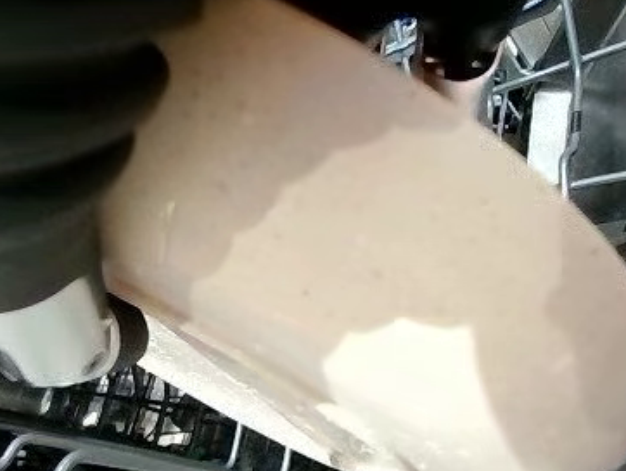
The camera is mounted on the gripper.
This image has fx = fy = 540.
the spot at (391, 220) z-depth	7.0 cm
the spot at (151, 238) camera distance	7.4 cm
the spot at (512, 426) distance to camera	7.9 cm
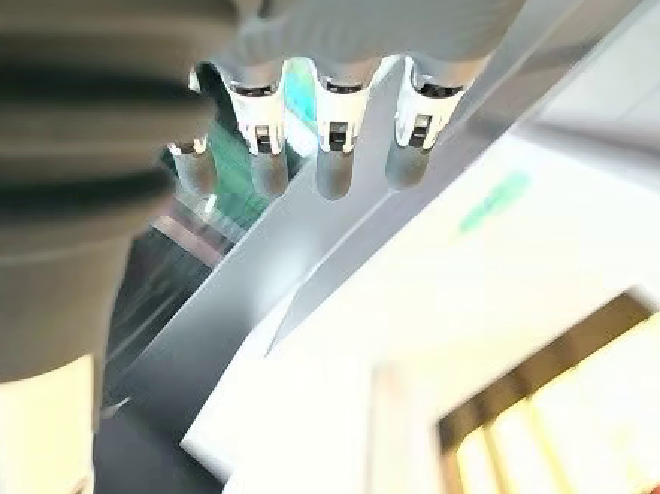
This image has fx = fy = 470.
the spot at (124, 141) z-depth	6.4 cm
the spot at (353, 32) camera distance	9.0 cm
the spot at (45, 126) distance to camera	5.5 cm
